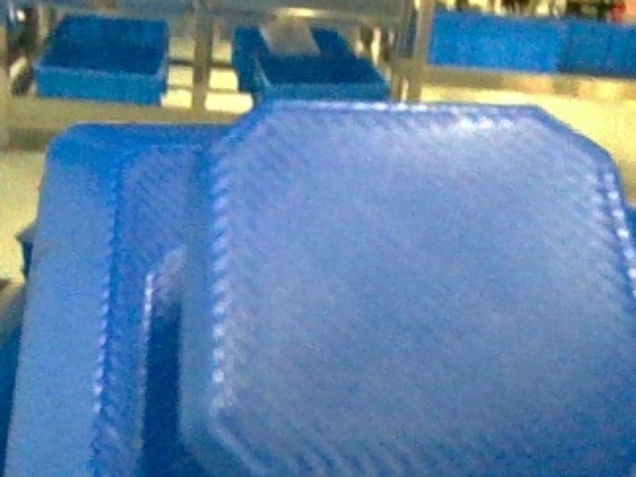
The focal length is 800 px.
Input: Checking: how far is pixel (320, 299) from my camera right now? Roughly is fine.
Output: ~3 in
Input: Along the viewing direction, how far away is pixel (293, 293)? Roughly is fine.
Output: ~3 in
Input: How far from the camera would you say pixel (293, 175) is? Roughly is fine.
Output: ~3 in
